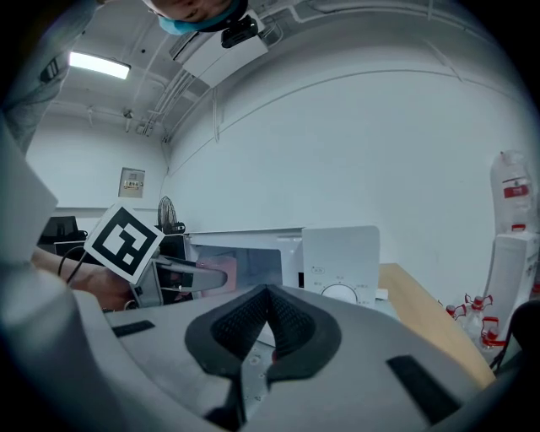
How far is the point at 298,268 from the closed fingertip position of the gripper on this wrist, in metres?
0.080

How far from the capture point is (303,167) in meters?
0.800

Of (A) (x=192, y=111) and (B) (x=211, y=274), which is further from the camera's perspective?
(A) (x=192, y=111)

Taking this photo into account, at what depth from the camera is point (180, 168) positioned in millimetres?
1711

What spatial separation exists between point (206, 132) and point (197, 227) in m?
1.236

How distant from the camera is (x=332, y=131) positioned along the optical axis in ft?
2.278

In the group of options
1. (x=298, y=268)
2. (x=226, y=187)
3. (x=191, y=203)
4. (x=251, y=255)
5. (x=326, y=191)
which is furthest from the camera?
(x=191, y=203)

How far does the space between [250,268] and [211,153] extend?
1376mm

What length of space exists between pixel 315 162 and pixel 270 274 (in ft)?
2.341

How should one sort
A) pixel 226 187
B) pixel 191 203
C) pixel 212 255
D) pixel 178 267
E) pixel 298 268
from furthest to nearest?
pixel 191 203
pixel 226 187
pixel 212 255
pixel 298 268
pixel 178 267

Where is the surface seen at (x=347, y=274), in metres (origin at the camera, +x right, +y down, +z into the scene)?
(0.078, 0.055, 0.112)

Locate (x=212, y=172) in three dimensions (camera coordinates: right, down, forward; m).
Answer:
(-0.633, -0.522, 1.280)

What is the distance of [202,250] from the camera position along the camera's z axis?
0.359 metres

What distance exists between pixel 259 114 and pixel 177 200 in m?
1.684

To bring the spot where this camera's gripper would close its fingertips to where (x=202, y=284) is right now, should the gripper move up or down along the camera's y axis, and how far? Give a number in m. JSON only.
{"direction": "down", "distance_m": 0.036}

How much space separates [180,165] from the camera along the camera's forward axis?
1.731 m

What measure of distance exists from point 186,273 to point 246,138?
121.8cm

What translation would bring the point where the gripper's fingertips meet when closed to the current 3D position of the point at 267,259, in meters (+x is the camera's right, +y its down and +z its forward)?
(-0.005, 0.105, 0.393)

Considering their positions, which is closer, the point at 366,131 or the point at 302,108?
the point at 366,131

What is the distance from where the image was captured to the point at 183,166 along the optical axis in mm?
1667

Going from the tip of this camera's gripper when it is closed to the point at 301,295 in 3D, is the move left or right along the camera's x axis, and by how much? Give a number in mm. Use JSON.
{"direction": "right", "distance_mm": 30}

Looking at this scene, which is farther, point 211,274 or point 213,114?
point 213,114

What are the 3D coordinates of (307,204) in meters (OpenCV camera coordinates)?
(0.239, -0.099, 0.791)

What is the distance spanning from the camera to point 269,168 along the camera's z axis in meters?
0.928

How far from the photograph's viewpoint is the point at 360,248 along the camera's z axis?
106mm

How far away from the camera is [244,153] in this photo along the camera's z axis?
105.4 centimetres

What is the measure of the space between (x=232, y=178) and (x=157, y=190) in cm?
198.1
